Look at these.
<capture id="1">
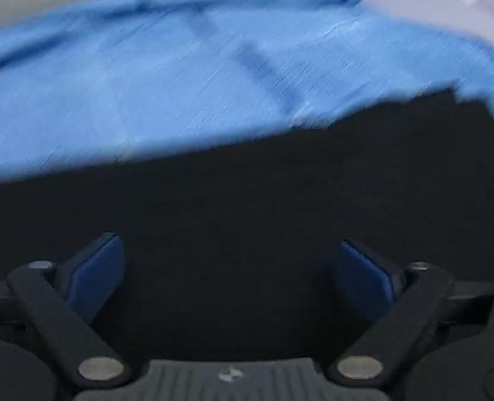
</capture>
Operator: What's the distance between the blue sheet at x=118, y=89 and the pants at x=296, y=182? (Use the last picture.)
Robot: 17.1 centimetres.
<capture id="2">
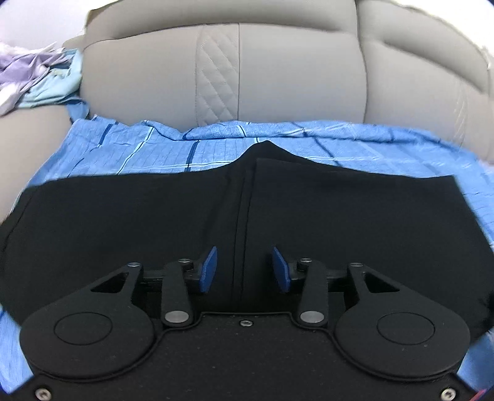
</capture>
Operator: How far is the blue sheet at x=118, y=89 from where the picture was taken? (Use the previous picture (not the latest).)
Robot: 31.5 centimetres.
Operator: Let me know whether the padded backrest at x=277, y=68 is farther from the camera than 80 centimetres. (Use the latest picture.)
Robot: Nope.
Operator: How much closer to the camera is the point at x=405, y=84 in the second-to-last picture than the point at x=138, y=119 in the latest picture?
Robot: 14.6 centimetres.
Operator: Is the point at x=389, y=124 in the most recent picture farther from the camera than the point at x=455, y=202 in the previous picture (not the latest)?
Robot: Yep.
